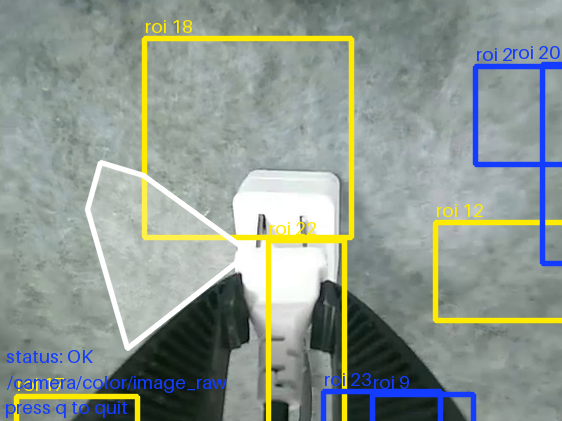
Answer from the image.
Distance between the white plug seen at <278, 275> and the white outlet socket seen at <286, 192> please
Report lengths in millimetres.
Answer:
23
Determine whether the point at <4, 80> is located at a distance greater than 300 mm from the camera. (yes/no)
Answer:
no
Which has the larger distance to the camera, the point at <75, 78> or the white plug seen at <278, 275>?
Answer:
point at <75, 78>
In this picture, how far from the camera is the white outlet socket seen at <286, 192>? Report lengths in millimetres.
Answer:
128
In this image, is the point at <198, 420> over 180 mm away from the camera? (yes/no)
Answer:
no
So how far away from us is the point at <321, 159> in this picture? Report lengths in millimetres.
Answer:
145
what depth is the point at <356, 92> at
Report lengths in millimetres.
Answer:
134
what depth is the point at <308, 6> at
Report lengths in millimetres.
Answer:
126
